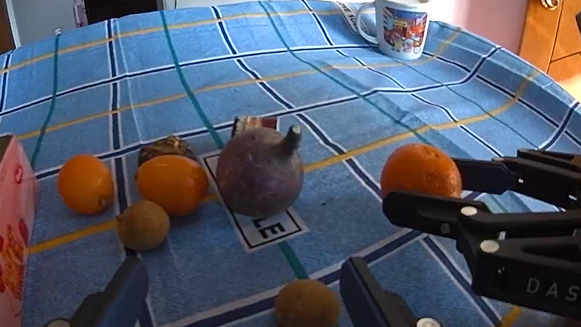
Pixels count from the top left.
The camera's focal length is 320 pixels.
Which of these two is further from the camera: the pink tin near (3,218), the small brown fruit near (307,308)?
The pink tin
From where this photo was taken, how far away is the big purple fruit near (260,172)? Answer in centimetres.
Around 16.0 cm
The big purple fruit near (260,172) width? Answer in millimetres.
Around 46 mm
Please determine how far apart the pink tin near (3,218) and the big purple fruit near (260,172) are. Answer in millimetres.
Around 144 mm
